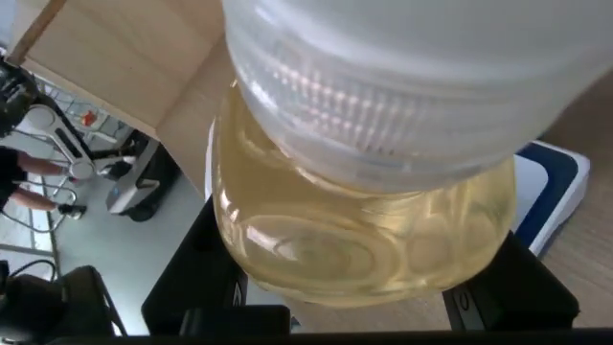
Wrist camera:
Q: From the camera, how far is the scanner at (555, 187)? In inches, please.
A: 8.7 inches
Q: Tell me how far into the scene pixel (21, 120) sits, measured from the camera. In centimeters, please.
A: 132.0 centimeters
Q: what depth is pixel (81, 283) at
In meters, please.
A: 0.487 meters
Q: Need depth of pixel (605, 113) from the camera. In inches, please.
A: 11.3 inches
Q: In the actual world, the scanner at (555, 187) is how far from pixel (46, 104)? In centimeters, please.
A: 175.0 centimeters
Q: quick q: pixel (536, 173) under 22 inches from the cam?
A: Yep
